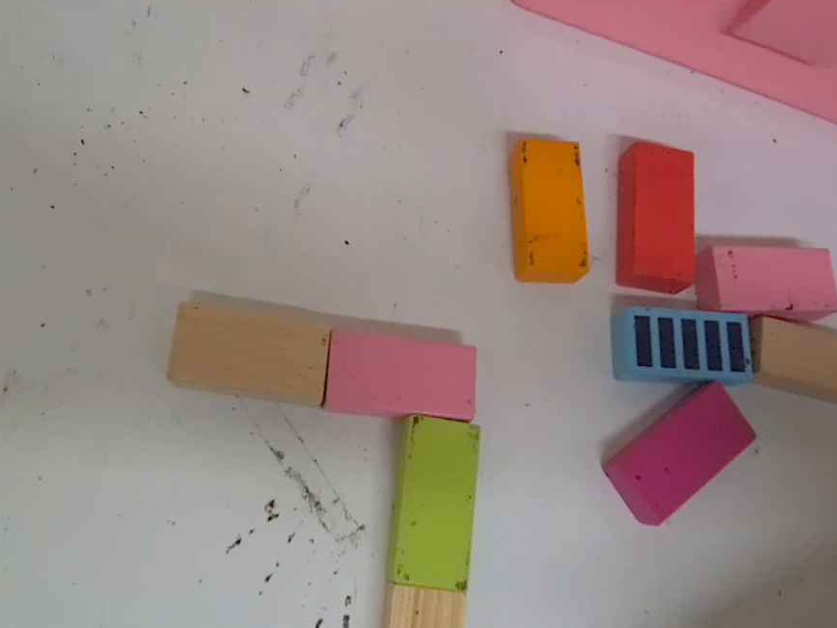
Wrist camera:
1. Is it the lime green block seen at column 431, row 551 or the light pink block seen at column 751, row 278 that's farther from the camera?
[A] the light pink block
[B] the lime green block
A
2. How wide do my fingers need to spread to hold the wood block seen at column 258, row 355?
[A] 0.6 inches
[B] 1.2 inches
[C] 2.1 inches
B
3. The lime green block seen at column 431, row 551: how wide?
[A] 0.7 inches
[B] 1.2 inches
B
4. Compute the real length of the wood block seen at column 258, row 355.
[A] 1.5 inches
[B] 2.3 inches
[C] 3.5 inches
B
